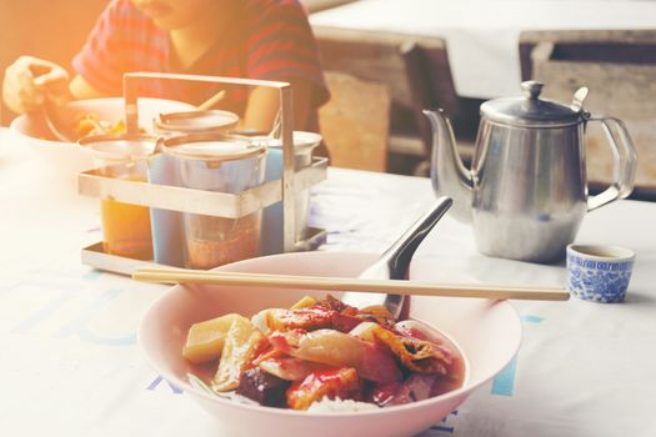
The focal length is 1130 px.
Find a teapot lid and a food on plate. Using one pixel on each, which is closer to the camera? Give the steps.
Teapot lid: pixel (530, 110), depth ≈ 87.1 cm
Food on plate: pixel (323, 357), depth ≈ 63.3 cm
Compare the depths: 63.3 < 87.1
Closer: food on plate
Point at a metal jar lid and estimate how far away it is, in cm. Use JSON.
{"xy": [211, 147], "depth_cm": 82.4}
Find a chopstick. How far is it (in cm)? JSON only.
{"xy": [346, 286], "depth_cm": 69.9}
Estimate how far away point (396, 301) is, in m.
0.727
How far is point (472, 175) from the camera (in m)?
0.907
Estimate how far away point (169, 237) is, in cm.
84.6
